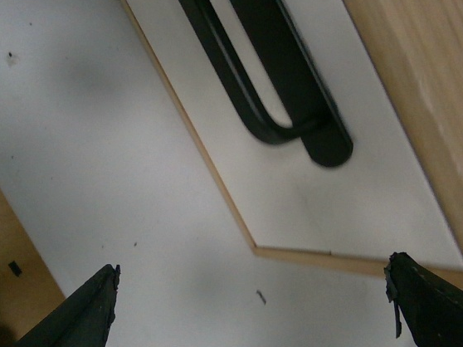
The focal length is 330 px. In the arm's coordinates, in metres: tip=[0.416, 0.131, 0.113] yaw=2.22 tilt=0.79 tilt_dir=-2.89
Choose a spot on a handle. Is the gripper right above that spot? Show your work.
Handle: pixel (303, 92)
Where the gripper would land: (133, 256)
Error right in the picture ≈ 0.047 m
Error up in the picture ≈ 0.080 m
Picture right, in the arm's axes = (cos(yaw), sin(yaw)) = (cos(2.22), sin(2.22)) = (-0.605, 0.797)
Picture up, in the arm's axes = (-sin(yaw), cos(yaw)) = (-0.797, -0.605)
Move = error right · picture right + error up · picture up = 0.047 · (-0.605, 0.797) + 0.080 · (-0.797, -0.605) = (-0.092, -0.011) m
New position = tip + move = (0.416, 0.131) + (-0.092, -0.011) = (0.324, 0.120) m
Distance to move = √((-0.092)² + (-0.011)²) = 0.093 m
Lined up (within 0.02 m)? 0.093 ≥ 0.02, so no
